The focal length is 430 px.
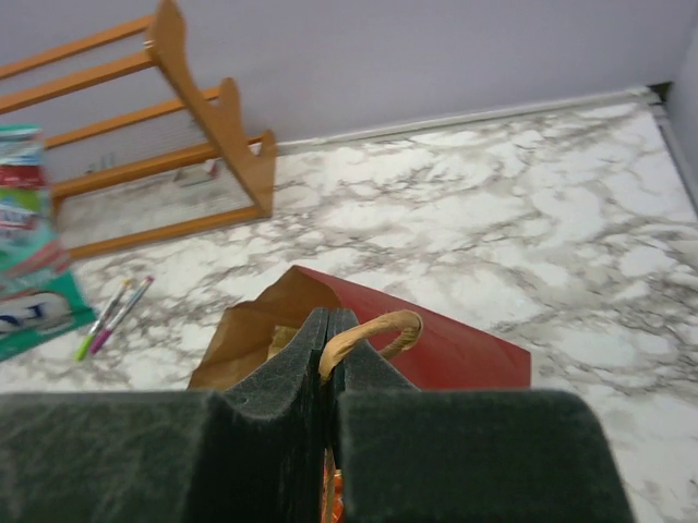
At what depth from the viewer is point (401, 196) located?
0.644m

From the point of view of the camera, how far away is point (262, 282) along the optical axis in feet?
2.059

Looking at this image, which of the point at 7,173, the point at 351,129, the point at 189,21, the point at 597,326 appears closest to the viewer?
the point at 7,173

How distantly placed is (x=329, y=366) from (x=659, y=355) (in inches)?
18.88

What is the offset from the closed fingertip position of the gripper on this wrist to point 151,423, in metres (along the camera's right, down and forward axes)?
(-0.008, -0.006, -0.117)

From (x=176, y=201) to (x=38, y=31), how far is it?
0.317 m

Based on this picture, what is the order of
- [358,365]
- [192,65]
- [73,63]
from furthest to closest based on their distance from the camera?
[192,65] > [73,63] > [358,365]

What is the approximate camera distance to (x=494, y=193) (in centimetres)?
60.3

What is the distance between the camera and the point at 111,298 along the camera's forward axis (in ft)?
2.262

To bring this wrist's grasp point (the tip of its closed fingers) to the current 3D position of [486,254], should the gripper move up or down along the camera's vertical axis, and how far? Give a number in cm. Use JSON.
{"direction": "up", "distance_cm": 3.0}

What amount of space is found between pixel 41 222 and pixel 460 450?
1.165 ft

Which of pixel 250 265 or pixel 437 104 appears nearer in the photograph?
pixel 250 265

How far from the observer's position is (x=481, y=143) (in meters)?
0.660

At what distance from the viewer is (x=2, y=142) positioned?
0.299 meters

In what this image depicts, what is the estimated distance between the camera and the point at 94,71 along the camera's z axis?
473mm

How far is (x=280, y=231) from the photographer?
0.673 meters

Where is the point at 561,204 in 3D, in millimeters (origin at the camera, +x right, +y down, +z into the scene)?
(278, -79, 565)

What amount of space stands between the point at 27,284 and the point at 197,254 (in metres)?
0.399

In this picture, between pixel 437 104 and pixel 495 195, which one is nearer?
pixel 495 195

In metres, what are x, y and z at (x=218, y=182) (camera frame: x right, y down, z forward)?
(-0.239, -0.147, 0.775)

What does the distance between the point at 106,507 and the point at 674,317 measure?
1.842ft

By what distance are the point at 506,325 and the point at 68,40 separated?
762mm

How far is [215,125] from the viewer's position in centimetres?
55.4

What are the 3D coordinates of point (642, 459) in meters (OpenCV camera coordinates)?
(0.274, 0.184, 0.398)

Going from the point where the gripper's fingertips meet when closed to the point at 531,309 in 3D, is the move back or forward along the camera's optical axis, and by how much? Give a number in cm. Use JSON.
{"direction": "forward", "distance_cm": 35.2}

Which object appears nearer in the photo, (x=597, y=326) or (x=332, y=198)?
(x=597, y=326)

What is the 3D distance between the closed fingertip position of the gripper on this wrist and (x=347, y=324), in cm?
2.6
